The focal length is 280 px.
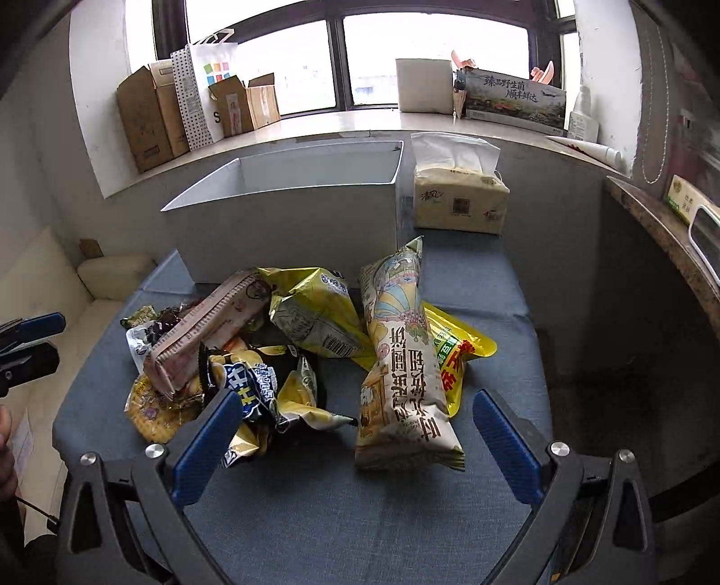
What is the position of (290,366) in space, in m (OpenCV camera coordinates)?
(-0.049, 0.041, 0.204)

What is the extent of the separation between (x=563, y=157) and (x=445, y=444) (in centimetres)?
52.3

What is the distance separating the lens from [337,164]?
391 mm

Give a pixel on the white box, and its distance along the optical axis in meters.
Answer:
(288, 225), 0.259 meters

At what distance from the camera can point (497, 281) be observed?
11.51 inches

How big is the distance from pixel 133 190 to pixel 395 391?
0.889m

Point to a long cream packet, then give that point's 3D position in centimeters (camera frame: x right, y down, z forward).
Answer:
(401, 356), at (2.8, 2.7, 16.5)

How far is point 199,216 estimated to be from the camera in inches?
10.43

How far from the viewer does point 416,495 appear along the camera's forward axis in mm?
154

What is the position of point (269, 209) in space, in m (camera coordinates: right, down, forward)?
(-0.083, -0.100, 0.247)

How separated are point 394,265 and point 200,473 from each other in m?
0.190

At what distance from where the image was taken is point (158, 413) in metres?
0.188

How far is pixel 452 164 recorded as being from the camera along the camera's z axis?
1.120 ft

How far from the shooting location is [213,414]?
0.088 meters

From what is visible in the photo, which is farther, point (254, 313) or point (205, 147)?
point (205, 147)

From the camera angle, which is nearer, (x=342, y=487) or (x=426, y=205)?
(x=342, y=487)

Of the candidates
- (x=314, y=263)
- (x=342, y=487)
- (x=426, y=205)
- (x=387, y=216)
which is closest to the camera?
(x=342, y=487)

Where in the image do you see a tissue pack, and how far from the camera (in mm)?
[459,198], 336 mm

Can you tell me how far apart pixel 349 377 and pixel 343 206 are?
14.9cm

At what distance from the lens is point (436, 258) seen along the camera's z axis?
33.1cm
